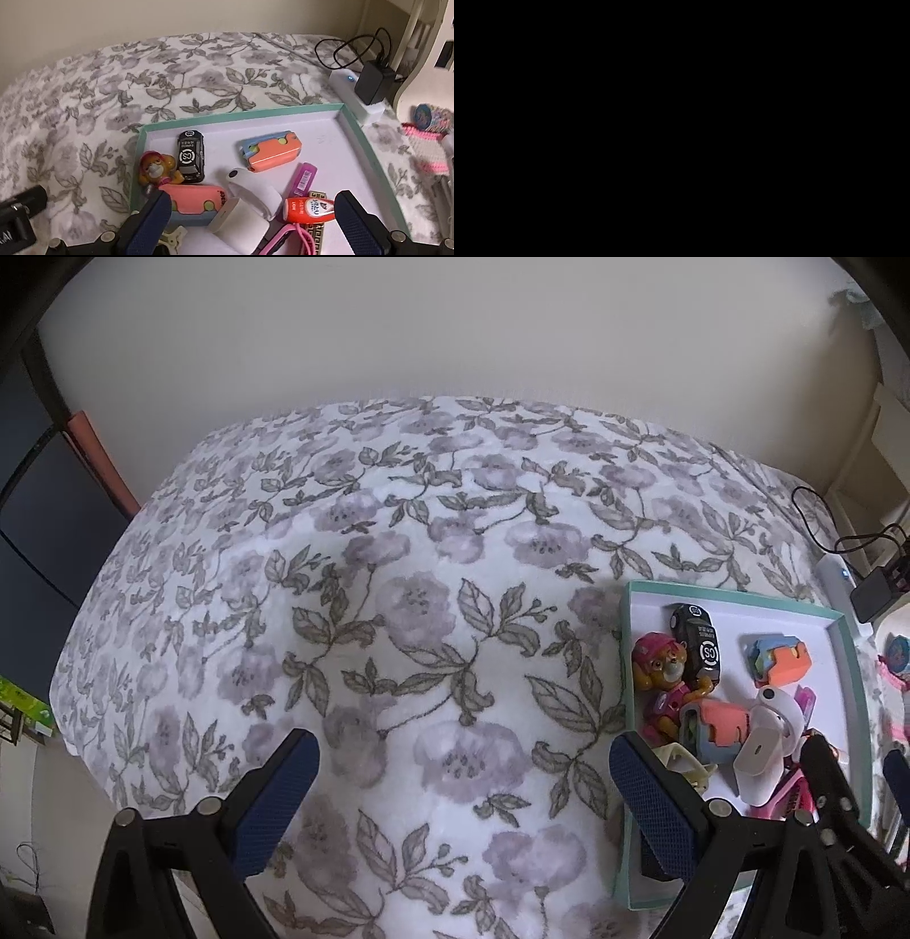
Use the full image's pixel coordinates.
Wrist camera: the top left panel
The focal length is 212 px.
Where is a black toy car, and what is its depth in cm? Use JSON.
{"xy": [190, 155], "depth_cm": 22.9}
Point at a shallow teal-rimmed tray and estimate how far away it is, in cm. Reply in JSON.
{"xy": [360, 136], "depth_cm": 26.6}
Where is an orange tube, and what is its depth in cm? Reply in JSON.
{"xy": [308, 209], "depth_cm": 18.7}
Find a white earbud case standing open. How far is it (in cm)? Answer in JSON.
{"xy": [245, 206], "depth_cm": 18.3}
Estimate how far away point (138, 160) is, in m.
0.23
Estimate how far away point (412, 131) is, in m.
0.32
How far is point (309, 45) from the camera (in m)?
0.47
